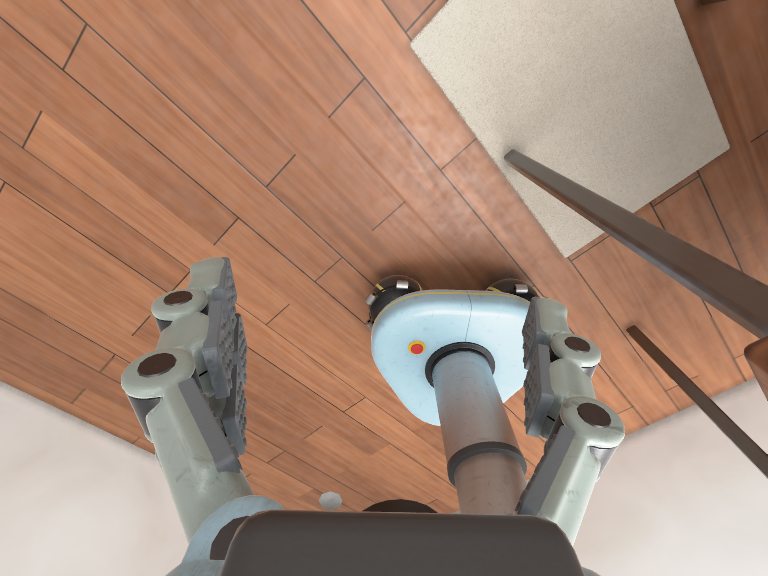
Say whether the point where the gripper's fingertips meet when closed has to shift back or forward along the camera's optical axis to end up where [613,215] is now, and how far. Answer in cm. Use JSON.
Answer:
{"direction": "forward", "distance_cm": 35.5}

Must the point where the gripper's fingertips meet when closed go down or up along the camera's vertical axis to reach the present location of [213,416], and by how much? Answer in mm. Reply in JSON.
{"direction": "down", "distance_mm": 17}

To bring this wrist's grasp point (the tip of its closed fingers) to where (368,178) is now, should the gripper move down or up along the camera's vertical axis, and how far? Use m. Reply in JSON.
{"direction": "up", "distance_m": 0.314}

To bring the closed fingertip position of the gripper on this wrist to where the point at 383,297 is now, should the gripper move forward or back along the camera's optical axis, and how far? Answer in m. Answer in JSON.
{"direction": "forward", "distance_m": 0.855}

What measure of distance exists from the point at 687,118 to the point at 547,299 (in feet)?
3.65

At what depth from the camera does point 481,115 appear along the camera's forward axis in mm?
877

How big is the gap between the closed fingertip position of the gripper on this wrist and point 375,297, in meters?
0.85

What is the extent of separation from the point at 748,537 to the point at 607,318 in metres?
0.81

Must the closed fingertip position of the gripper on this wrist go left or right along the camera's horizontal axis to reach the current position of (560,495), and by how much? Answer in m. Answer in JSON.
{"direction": "right", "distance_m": 0.037}

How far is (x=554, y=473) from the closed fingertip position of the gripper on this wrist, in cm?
8.5

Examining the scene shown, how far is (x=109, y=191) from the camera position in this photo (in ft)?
3.24

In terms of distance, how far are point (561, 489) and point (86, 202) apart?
1.32 m

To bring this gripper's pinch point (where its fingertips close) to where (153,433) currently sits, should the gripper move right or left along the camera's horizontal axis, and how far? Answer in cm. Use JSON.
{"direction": "left", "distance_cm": 4.9}

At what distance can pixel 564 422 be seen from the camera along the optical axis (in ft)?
0.29

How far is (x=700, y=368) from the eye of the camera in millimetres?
1347

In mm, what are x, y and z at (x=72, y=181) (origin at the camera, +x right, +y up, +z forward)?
(-868, 297, 972)

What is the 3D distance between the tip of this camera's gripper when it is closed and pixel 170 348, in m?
0.08

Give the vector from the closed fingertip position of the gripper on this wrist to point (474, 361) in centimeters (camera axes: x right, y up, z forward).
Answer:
(23.5, -18.2, 75.9)

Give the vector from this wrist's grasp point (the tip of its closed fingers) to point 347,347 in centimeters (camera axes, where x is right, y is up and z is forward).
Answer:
(-13.5, -21.0, 114.0)

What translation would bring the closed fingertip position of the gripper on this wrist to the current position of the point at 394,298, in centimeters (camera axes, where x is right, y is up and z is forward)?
(3.0, -2.1, 84.4)
